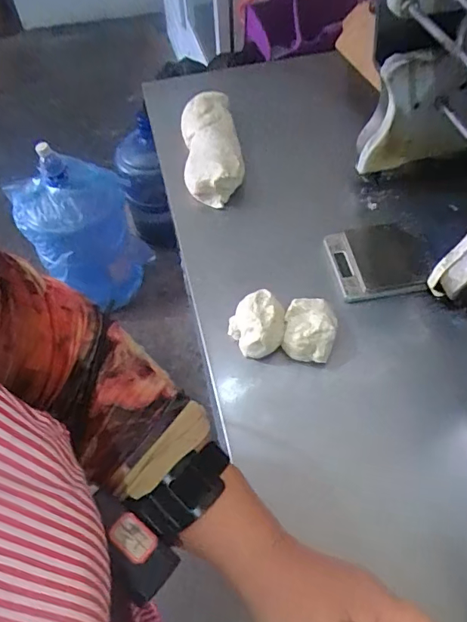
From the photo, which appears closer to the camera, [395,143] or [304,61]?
[395,143]

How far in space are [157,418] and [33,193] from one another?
1137 mm

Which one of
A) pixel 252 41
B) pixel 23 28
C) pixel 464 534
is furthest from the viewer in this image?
pixel 23 28

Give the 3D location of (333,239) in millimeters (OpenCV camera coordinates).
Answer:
(130, -93, 639)

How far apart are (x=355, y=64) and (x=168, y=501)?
0.776 m

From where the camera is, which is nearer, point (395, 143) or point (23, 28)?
point (395, 143)

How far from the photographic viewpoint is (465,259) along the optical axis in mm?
533

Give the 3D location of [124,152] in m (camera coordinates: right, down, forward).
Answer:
(-0.321, -0.466, 1.444)

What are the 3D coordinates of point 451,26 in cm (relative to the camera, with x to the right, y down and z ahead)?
(25.0, -32.6, 56.2)

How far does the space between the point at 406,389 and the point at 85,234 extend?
118.0 centimetres

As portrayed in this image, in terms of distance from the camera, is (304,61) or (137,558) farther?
(304,61)

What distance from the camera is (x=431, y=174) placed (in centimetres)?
73.0

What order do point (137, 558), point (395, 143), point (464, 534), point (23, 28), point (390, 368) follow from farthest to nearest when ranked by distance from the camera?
point (23, 28)
point (395, 143)
point (390, 368)
point (464, 534)
point (137, 558)

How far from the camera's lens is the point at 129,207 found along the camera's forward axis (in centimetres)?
152.7

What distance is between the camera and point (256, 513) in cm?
32.7

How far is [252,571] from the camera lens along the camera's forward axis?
307mm

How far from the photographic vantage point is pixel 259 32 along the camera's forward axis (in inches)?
38.15

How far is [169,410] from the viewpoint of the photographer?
0.339 meters

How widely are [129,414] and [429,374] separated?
36.1 centimetres

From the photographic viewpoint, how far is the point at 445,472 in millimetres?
488

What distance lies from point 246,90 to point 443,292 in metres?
0.586

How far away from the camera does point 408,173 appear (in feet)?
2.390

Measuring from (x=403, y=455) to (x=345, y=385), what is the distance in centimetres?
9.0
